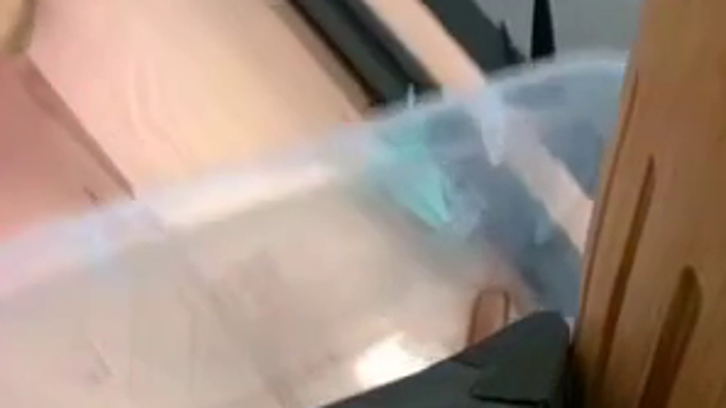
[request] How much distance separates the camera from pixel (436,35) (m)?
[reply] about 0.339 metres
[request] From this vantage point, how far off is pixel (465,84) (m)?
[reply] about 0.330 metres
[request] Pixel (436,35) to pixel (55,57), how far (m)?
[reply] about 0.151 metres
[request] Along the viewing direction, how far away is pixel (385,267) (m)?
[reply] about 0.317 metres
